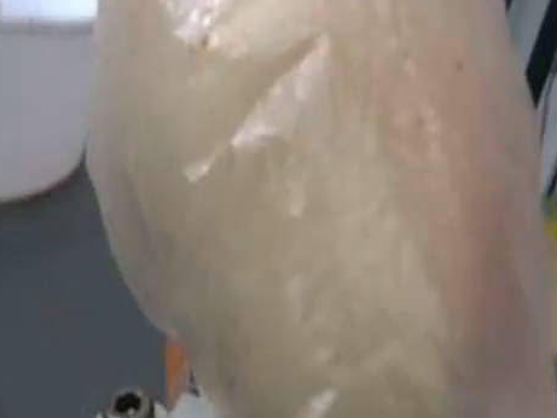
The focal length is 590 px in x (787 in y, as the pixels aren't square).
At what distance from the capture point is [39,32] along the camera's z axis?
309 millimetres

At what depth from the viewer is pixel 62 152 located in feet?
1.212

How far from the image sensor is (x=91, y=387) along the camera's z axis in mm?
287

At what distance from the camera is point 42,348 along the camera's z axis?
0.297m

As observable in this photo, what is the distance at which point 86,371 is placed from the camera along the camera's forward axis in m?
0.295
